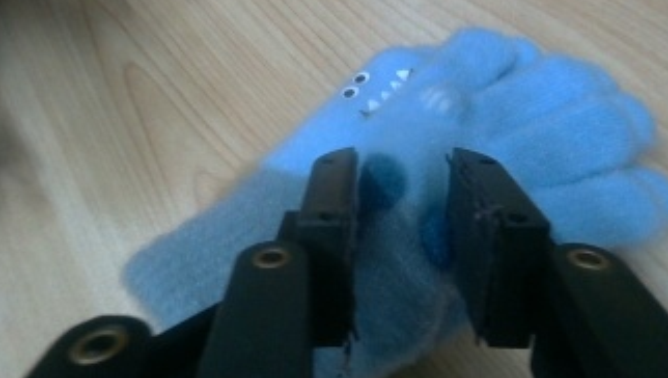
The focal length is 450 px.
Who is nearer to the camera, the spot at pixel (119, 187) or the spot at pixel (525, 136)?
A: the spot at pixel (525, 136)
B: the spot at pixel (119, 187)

A: the spot at pixel (525, 136)

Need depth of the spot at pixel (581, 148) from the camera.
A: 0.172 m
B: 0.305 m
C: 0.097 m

C: 0.097 m

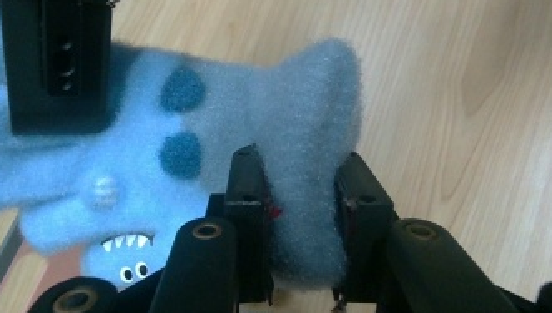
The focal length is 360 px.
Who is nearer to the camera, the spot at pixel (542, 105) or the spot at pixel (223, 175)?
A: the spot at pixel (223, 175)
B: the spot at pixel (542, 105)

A: the spot at pixel (223, 175)

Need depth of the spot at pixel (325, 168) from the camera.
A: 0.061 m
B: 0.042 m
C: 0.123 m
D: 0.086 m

D: 0.086 m

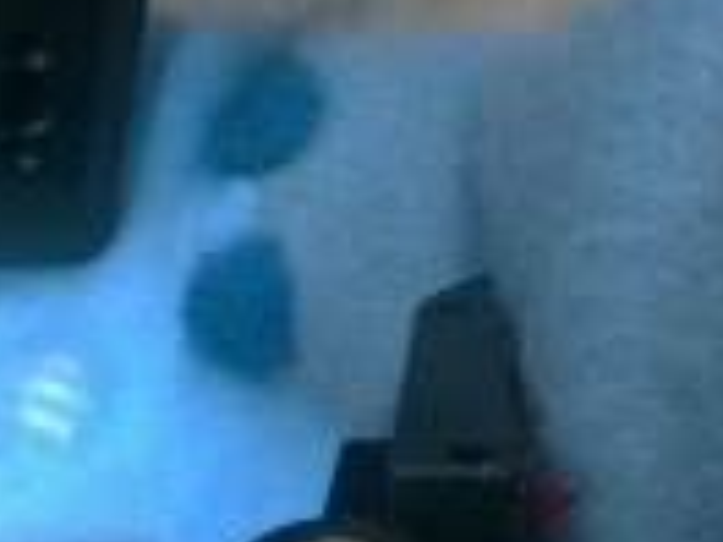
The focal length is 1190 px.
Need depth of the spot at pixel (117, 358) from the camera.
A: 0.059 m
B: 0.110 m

B: 0.110 m

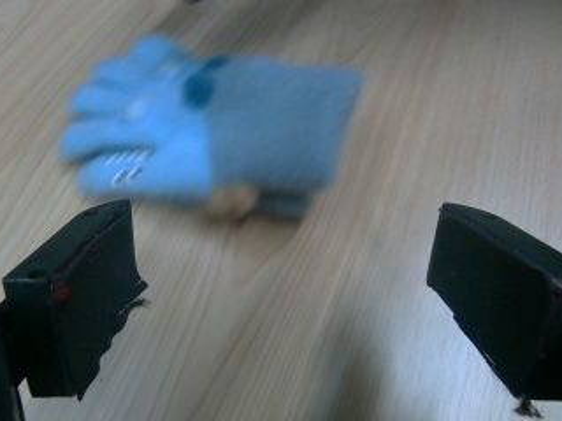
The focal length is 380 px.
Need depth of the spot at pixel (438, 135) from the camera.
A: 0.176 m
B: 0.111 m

A: 0.176 m

